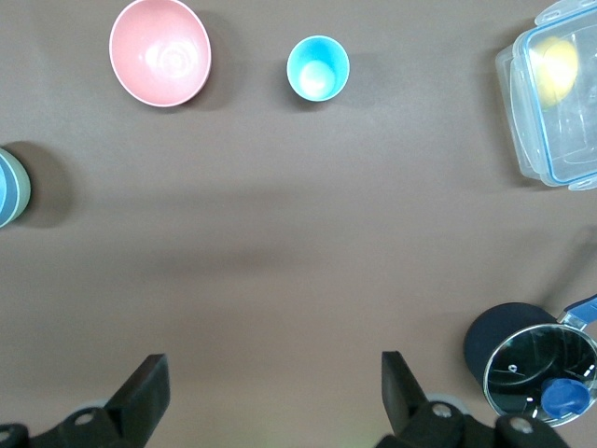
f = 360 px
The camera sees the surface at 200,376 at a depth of 0.635m.
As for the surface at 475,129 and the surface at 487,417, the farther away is the surface at 487,417.
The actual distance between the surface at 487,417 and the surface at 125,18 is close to 0.850m.
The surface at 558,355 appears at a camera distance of 0.537m.
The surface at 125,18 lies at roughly 0.467m from the camera.
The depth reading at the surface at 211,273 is 0.592m.
